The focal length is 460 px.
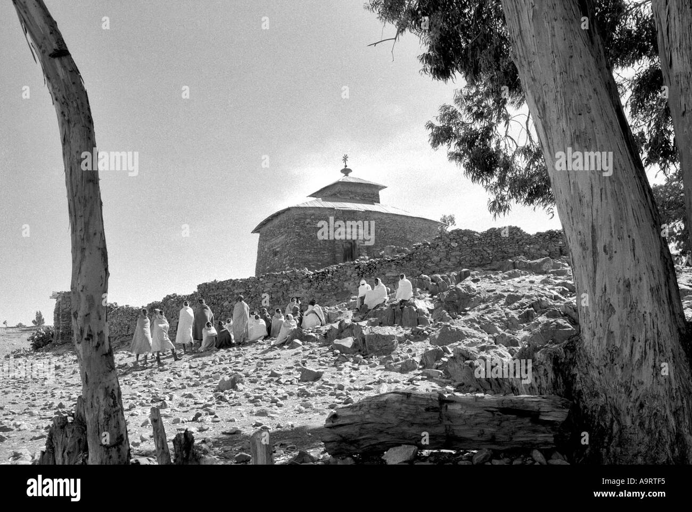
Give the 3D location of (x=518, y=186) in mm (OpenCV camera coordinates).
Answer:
(3799, -1544, 10055)

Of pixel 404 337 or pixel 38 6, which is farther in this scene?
pixel 404 337

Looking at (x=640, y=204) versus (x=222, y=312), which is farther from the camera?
(x=222, y=312)

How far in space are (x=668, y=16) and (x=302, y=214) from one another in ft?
63.9

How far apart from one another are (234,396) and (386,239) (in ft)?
57.5

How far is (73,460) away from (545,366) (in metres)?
3.96

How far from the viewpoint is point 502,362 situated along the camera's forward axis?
6.70 meters

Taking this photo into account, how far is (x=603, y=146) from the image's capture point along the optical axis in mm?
3824

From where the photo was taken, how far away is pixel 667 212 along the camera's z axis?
50.8 ft

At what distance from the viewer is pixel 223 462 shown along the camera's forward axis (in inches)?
155

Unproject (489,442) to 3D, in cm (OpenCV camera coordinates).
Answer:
(113, 147, 359)

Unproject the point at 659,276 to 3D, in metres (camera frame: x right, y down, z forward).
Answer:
(2.49, 0.16, 3.62)

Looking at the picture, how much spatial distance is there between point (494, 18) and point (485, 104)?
7.58ft

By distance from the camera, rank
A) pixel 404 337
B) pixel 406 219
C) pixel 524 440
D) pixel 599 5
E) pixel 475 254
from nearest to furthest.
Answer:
pixel 524 440 < pixel 599 5 < pixel 404 337 < pixel 475 254 < pixel 406 219

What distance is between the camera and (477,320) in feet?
32.7

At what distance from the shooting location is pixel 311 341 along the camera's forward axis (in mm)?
11367

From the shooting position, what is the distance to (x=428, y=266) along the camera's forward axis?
16.8m

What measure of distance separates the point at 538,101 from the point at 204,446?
4304 millimetres

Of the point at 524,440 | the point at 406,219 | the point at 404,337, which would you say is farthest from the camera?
the point at 406,219

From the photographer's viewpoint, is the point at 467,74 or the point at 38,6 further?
the point at 467,74

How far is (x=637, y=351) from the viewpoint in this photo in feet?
11.6

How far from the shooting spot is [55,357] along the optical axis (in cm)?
1930
